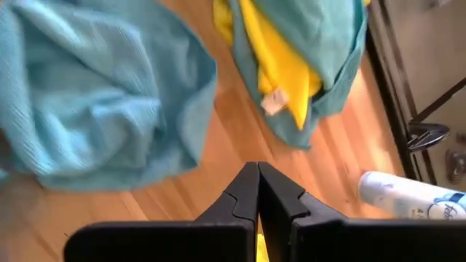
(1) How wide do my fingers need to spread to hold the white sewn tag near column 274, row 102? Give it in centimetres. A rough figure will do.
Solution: 2 centimetres
